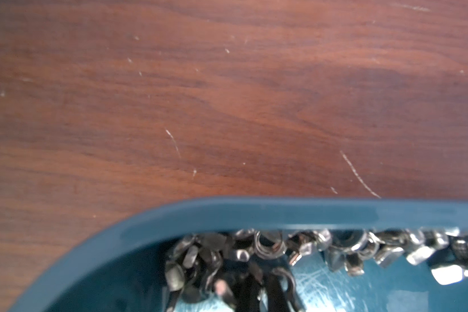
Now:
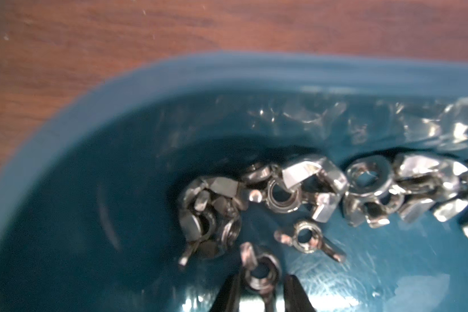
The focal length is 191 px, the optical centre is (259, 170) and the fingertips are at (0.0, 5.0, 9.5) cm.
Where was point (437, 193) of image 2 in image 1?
[407, 245]
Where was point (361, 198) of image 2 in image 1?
[339, 251]
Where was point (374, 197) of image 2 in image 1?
[351, 251]
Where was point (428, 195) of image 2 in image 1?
[399, 246]
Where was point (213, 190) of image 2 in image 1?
[203, 244]
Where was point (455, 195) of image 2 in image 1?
[422, 245]
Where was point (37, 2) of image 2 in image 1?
[35, 62]
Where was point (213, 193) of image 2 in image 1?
[202, 246]
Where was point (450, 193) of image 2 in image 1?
[417, 246]
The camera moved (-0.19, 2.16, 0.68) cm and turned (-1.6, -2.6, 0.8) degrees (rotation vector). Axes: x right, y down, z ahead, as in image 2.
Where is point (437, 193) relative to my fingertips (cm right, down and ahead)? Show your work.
Same point in image 1: (407, 245)
Lens distortion: small
Without the rotation = (407, 245) rotated by (1.6, 2.6, -0.8) degrees = (421, 239)
Parallax in y = 239 - 193 = 46 px
Pixels from centre = 239 - 170 = 69 px
Depth = (focal length * move down - pixels from centre * move ahead) / parallax = (191 * 2.16 - 69 * 0.68) / 46 = (412.56 - 46.92) / 46 = 365.64 / 46 = 7.9 cm
Right of the camera = (x - centre x) * depth / focal length = (437 - 259) * 7.9 / 191 = 7.4 cm
Down from the camera = (y - centre y) * depth / focal length = (193 - 170) * 7.9 / 191 = 1.0 cm
From the fingertips = (right, down, depth) - fingertips = (7.4, 1.0, 7.9) - (0.0, 5.0, 9.5) = (7.4, -4.0, -1.6) cm
Between the fingers? no
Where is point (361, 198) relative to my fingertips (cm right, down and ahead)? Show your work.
Same point in image 1: (339, 251)
Lens distortion: small, but non-square pixels can throw off triangulation
Depth by eye ≈ 8.6 cm
Right of the camera = (x - centre x) * depth / focal length = (361 - 259) * 8.6 / 191 = 4.6 cm
Down from the camera = (y - centre y) * depth / focal length = (198 - 170) * 8.6 / 191 = 1.3 cm
From the fingertips = (right, down, depth) - fingertips = (4.6, 1.3, 8.6) - (0.0, 5.0, 9.5) = (4.6, -3.7, -0.9) cm
Between the fingers? no
